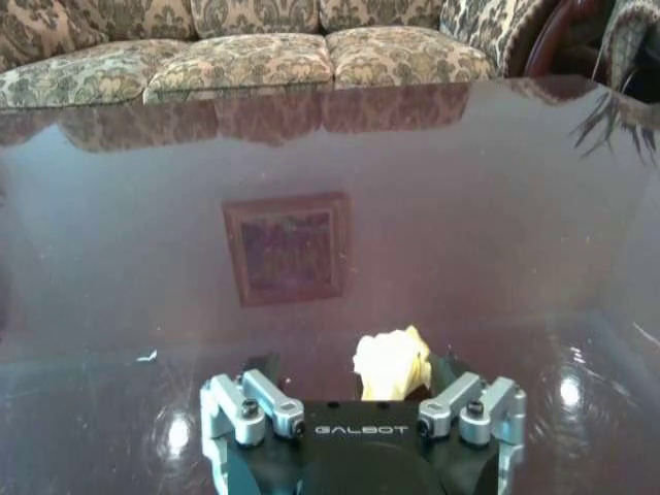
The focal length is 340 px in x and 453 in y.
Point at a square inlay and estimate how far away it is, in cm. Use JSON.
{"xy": [287, 249], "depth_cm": 35.3}
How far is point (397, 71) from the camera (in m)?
1.021
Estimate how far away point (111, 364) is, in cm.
25.9
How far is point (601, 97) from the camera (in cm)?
61.2
